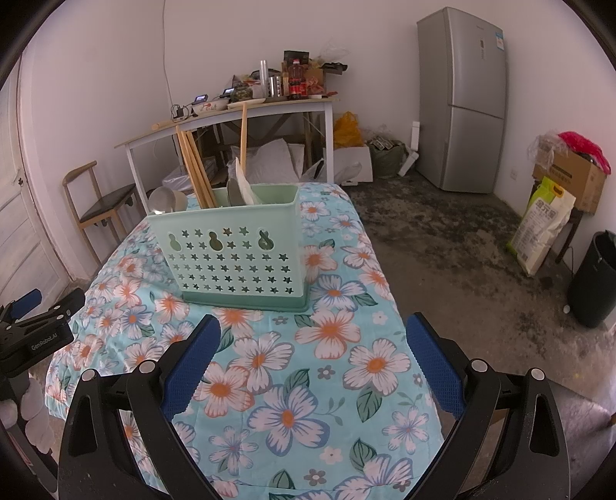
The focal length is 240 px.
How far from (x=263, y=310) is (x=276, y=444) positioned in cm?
16.8

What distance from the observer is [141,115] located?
139.3 centimetres

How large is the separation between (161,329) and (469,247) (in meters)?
1.42

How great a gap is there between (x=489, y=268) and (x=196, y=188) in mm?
1323

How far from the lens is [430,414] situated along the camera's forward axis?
17.5cm

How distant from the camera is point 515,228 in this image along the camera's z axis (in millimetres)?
1256

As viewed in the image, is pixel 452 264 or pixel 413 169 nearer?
pixel 452 264

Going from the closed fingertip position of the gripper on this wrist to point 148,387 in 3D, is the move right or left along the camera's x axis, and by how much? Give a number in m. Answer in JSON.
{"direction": "left", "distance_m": 0.052}

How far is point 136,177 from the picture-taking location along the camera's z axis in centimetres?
101.4

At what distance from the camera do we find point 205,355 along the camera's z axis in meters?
0.09

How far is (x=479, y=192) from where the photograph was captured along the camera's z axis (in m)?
1.65

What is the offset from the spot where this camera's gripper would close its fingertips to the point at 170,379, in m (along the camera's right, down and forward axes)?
(-0.047, 0.005, -0.070)

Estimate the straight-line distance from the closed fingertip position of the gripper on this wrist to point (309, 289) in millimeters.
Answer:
185

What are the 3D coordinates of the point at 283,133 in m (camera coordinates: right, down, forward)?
(-0.245, -0.996, 1.788)

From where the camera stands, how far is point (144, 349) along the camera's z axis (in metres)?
0.24

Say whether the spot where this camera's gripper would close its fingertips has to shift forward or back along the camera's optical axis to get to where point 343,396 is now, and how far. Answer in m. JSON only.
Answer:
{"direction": "forward", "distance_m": 0.073}

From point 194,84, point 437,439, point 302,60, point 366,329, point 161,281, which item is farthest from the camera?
point 194,84

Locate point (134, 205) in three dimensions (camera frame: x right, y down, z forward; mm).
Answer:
(-1427, -384, 1476)

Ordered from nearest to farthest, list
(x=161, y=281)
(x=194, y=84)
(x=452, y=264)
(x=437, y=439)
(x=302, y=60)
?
(x=437, y=439) → (x=161, y=281) → (x=452, y=264) → (x=302, y=60) → (x=194, y=84)

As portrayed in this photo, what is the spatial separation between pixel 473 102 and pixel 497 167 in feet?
2.07

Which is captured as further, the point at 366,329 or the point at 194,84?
the point at 194,84

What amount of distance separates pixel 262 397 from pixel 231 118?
1043 millimetres

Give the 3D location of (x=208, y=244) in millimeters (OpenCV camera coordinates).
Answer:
(-115, -10, 244)

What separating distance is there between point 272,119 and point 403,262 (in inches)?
59.96

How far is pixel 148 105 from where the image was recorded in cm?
143.9

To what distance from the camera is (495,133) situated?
129.6 cm

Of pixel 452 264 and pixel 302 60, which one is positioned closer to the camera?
pixel 452 264
